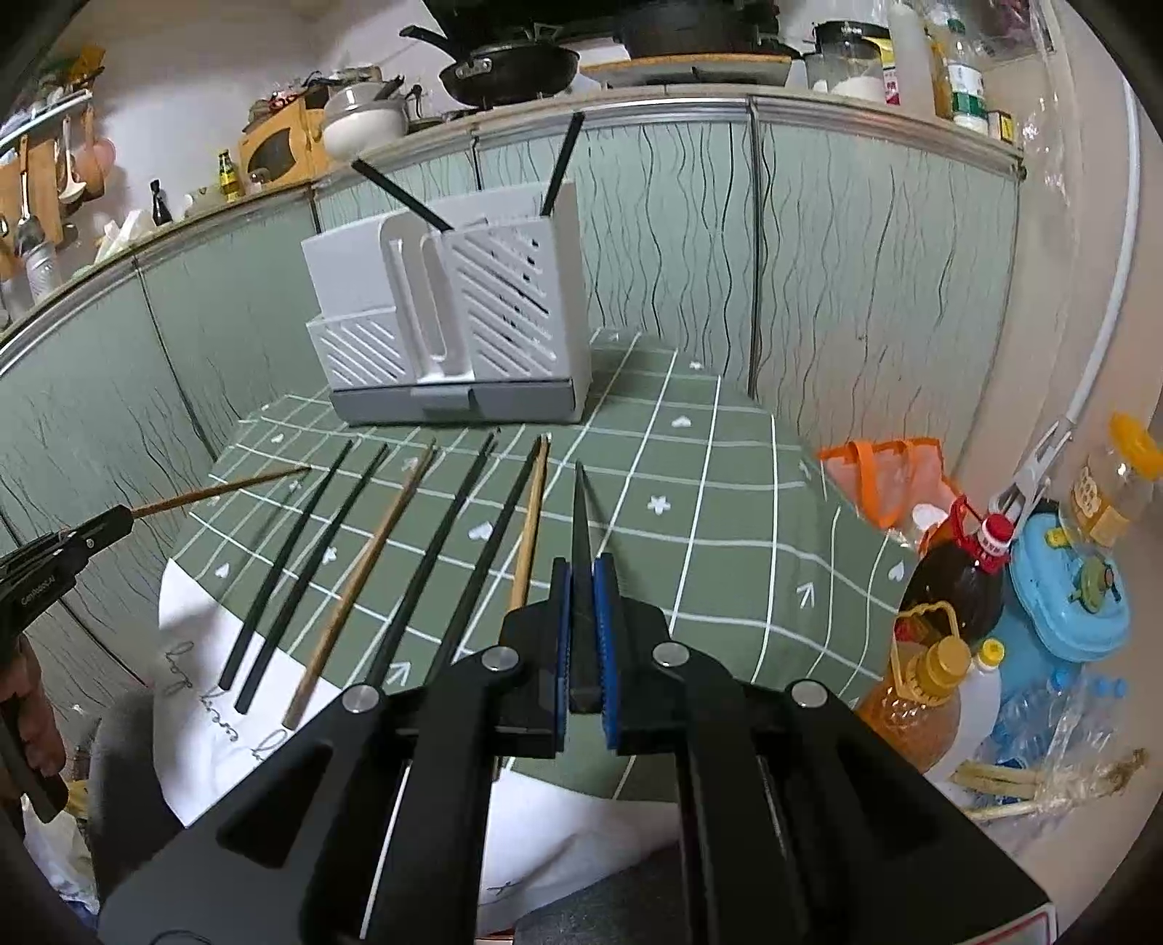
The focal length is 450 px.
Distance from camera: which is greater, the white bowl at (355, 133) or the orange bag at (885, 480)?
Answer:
the white bowl
